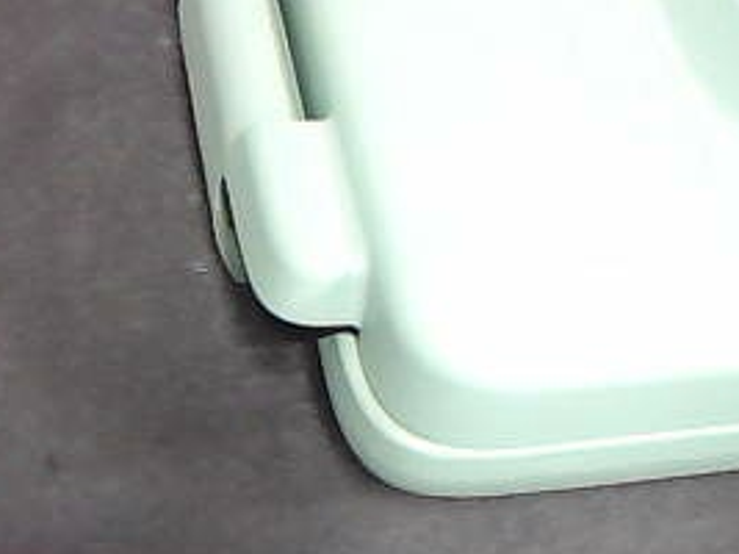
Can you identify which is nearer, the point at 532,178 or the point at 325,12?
the point at 532,178

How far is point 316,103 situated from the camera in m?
0.335

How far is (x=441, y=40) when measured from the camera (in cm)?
34.1

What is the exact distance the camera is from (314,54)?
0.342 metres

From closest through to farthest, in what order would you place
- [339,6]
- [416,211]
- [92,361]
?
[416,211] < [339,6] < [92,361]

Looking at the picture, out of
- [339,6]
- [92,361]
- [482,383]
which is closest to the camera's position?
[482,383]

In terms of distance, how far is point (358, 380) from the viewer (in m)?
0.312

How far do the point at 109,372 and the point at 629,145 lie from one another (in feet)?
0.518

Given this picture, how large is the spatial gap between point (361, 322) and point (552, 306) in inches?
1.86

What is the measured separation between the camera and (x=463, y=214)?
306mm

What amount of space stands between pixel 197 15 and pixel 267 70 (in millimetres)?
39

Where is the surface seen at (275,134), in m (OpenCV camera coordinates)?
(-0.023, -0.035, 0.322)

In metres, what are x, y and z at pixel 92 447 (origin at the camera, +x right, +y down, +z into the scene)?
(-0.073, 0.046, 0.352)

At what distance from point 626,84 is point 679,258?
60 mm

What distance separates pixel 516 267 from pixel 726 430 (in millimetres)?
76

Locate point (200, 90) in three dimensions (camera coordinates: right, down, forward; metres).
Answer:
(-0.047, -0.053, 0.371)

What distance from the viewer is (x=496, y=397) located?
11.28 inches

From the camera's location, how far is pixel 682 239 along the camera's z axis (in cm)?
31.3

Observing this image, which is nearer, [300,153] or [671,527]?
[300,153]

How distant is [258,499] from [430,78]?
0.123m

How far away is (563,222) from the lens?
0.309 m

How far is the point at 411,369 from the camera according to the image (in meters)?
0.290

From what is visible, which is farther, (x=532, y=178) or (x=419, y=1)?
(x=419, y=1)
